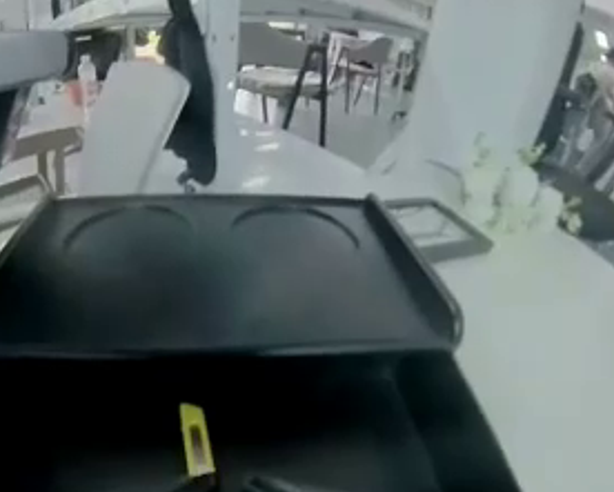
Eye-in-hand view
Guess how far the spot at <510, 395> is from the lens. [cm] 23.3 cm, roughly.
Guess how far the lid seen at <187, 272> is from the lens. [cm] 17.1 cm, roughly.
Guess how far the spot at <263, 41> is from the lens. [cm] 127.8 cm, roughly.
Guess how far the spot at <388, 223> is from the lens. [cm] 23.7 cm, roughly.
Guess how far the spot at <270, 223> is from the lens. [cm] 22.4 cm, roughly.
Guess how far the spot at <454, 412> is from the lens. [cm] 15.6 cm, roughly.
